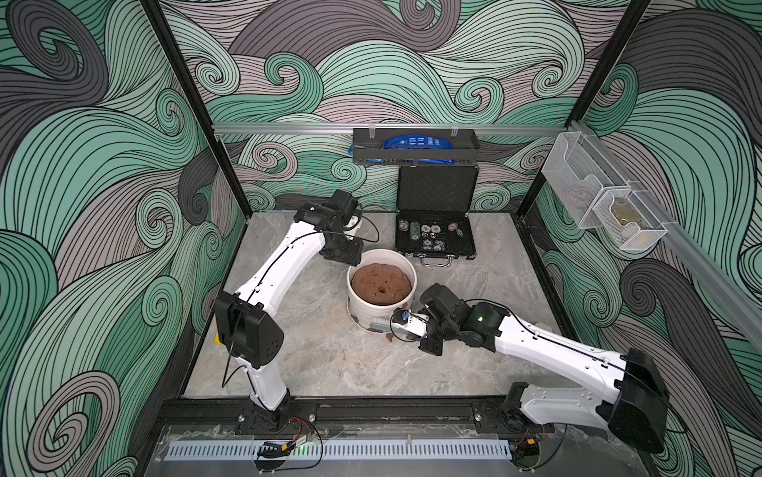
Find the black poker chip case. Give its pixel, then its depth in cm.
(434, 202), 116.5 cm
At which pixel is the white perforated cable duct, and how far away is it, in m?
(485, 447), 0.713 m
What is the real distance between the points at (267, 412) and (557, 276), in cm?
101.9
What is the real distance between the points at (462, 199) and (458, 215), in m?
0.070
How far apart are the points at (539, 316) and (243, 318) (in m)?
0.891
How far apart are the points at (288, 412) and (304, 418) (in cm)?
8.8
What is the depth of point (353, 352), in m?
0.858
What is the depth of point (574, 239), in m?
0.964
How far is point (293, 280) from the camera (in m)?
0.527
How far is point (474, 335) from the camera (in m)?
0.541
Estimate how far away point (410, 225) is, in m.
1.148
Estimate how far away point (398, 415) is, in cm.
75.9
